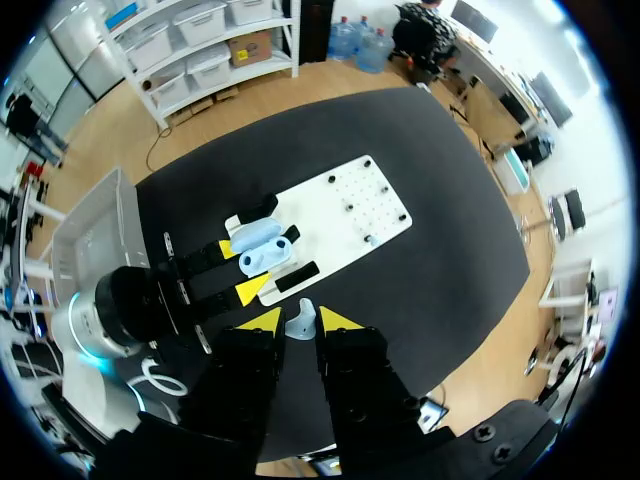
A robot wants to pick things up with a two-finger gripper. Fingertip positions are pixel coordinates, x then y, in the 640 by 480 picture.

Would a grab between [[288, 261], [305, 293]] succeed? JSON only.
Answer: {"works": true}

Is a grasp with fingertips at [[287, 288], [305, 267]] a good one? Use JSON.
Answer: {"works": false, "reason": "too_narrow"}

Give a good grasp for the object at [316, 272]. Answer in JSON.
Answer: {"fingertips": [[290, 265], [303, 289]]}

